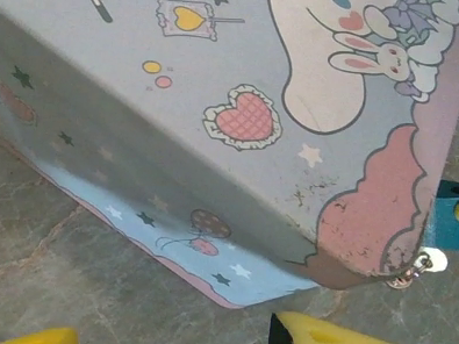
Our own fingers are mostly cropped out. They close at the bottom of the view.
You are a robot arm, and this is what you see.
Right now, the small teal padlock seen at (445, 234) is 119 mm from the gripper tips.
